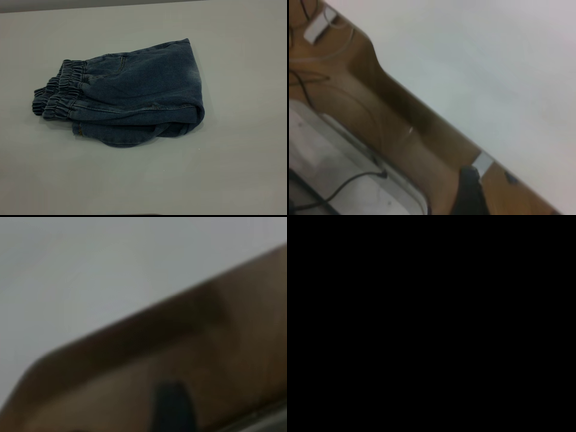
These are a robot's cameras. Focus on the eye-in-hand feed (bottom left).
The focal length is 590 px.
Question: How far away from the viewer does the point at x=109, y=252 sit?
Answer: 39.9 cm

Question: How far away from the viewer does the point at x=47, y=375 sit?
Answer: 80.5 cm

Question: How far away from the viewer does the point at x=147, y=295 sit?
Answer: 39.4 cm

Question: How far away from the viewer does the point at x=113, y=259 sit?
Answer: 39.8 cm

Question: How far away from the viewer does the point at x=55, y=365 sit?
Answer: 80.7 cm

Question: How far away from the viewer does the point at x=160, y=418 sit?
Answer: 11.3 cm

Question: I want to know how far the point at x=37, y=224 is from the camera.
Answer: 40.3 cm

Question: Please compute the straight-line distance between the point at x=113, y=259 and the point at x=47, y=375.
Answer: 43.6 cm

